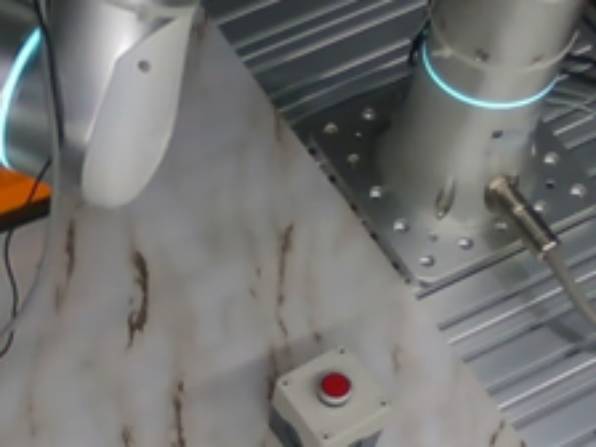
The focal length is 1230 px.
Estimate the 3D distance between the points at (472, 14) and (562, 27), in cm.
7.7
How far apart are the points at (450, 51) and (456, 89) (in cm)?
3.8
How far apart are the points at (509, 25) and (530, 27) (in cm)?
1.8
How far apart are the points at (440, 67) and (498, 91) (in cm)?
5.6
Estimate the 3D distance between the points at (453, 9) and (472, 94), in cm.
8.3
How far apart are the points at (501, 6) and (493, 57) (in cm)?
5.5
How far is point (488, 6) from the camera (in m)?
0.997
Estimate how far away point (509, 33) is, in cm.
101.1
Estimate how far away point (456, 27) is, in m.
1.038
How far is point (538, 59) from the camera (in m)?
1.043
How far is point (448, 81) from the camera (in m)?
1.086
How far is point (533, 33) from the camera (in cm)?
101.0
